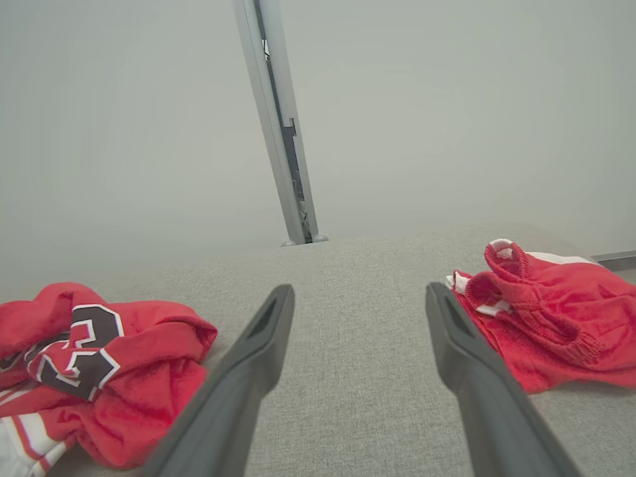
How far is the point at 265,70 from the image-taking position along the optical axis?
0.651m

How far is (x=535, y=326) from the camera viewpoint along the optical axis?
21.4cm

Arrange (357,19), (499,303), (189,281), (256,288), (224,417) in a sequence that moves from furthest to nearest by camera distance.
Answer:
(357,19)
(189,281)
(256,288)
(499,303)
(224,417)

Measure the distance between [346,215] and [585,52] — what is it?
23.31 inches

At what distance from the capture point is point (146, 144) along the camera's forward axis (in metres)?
0.704

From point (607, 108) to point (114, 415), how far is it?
3.145 feet

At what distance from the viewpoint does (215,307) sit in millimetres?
348

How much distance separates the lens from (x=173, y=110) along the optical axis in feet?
2.224

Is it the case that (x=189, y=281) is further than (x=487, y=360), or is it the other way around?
(x=189, y=281)

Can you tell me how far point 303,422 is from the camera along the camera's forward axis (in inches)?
8.29

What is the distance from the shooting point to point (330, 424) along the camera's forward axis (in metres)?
0.205

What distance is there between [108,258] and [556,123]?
41.58 inches

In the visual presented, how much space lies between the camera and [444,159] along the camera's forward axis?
71.1 centimetres

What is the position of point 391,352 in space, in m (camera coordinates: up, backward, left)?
(-0.091, -0.251, -0.058)

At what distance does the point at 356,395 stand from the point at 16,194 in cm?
86.3

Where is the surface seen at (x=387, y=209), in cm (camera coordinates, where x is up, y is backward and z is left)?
(6.8, -76.8, -16.5)

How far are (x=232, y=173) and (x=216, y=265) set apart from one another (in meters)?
0.330

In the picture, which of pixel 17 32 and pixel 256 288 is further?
pixel 17 32

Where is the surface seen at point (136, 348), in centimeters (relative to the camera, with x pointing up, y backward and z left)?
(-6.8, -20.8, 11.1)

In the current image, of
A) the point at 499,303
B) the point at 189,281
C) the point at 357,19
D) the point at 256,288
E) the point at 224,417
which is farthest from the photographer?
the point at 357,19

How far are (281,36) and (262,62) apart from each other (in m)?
0.057

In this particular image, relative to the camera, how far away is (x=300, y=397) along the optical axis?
228 mm

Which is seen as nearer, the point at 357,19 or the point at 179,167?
the point at 357,19
